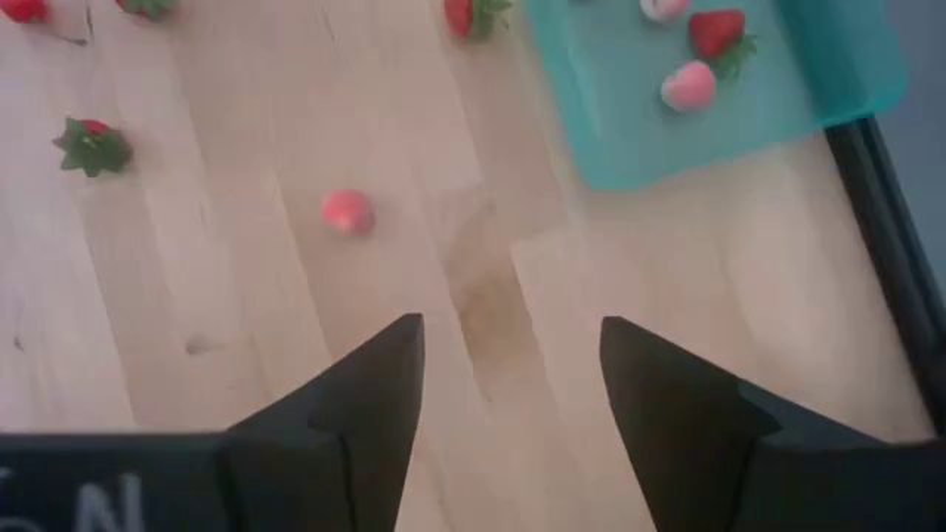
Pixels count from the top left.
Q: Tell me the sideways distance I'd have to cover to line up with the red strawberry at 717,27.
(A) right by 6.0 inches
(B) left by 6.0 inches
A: A
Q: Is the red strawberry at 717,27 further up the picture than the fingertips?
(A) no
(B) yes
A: B
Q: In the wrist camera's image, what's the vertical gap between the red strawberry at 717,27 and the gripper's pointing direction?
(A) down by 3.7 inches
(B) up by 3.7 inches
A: B
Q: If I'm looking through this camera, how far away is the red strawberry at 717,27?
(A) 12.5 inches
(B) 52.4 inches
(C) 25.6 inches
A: A
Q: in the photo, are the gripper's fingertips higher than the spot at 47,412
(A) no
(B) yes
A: B
